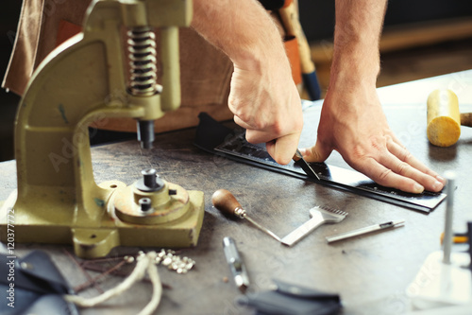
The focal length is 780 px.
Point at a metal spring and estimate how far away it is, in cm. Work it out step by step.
Position in the image: (143, 61)
Endpoints: (141, 27), (143, 95)
Span in pixels = √((143 − 141)² + (95 − 27)²) = 68 px
Real span ≈ 7.5 cm
Distance from the camera = focal length × real span / span in pixels = 780 × 7.5 / 68 = 86.0 cm
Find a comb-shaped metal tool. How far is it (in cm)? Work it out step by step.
Position in the image: (314, 223)
Endpoints: (281, 242), (340, 210)
Span in pixels = √((340 − 281)² + (242 − 210)²) = 67 px
Real span ≈ 8.4 cm
Distance from the camera = focal length × real span / span in pixels = 780 × 8.4 / 67 = 97.8 cm
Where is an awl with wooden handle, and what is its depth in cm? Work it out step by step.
Position in the image: (235, 209)
Endpoints: (213, 193), (279, 240)
Span in pixels = √((279 − 213)² + (240 − 193)²) = 81 px
Real span ≈ 10.3 cm
Distance from the camera = focal length × real span / span in pixels = 780 × 10.3 / 81 = 99.2 cm
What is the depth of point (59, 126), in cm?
93.3
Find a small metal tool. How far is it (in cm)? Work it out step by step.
Position in the image: (364, 231)
Endpoints: (326, 239), (404, 220)
Span in pixels = √((404 − 326)² + (239 − 220)²) = 80 px
Real span ≈ 9.9 cm
Distance from the camera = focal length × real span / span in pixels = 780 × 9.9 / 80 = 96.5 cm
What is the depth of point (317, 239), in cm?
95.0
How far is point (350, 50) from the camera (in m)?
1.20
